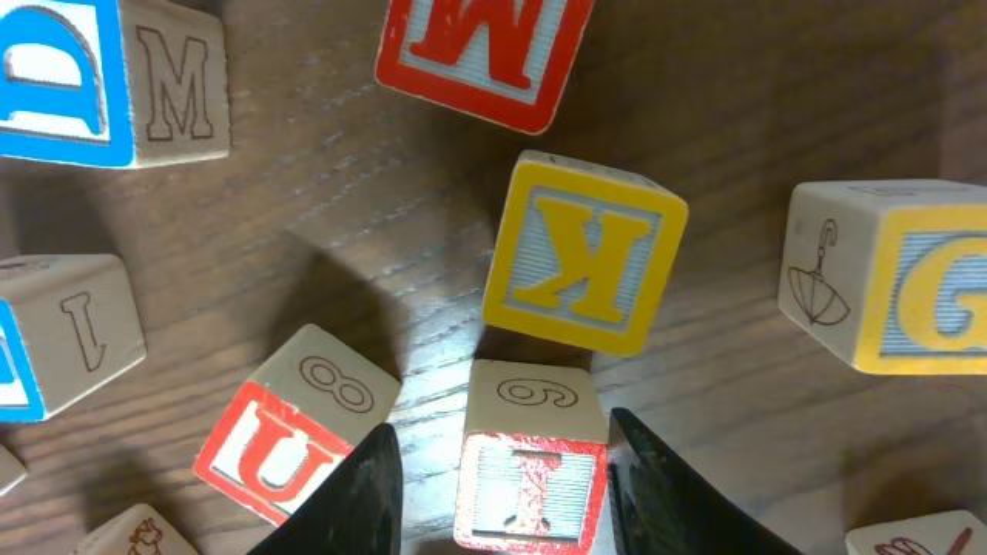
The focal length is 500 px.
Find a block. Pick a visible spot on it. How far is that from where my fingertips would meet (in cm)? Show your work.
Where the fingertips would meet: pixel (487, 459), depth ≈ 9.5 cm
Block: pixel (594, 222), depth ≈ 8.5 cm
Forward = object depth − fingertip depth = 8.5 − 9.5 = -1.0 cm
Right of the fingertips ≈ 1.8 cm
Down from the fingertips ≈ -4.4 cm
Straight-line distance = √(forward² + right² + down²) = √((-1.0)² + 1.8² + (-4.4)²) = 4.9 cm
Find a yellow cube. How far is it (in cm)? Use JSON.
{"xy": [882, 292], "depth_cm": 8.4}
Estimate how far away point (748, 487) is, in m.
0.135
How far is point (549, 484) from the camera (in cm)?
10.2
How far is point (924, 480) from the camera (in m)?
0.129
